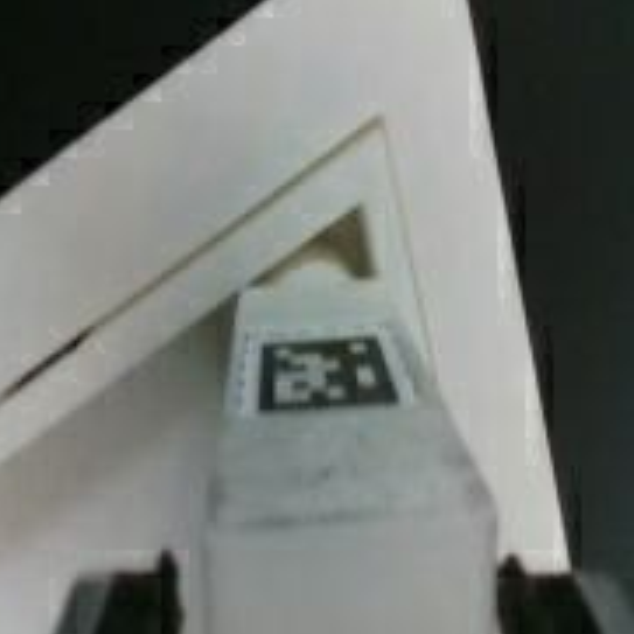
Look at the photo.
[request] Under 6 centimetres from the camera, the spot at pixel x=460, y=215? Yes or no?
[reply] No.
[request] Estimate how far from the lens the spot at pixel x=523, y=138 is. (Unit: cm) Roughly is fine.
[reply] 14 centimetres.
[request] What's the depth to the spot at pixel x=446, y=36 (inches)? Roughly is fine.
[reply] 4 inches.
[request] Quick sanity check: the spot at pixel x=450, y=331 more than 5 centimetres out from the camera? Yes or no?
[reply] Yes.
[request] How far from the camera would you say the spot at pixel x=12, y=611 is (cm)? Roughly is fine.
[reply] 15 centimetres.
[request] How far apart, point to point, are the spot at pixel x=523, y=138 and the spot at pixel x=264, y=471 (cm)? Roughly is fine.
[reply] 10 centimetres.
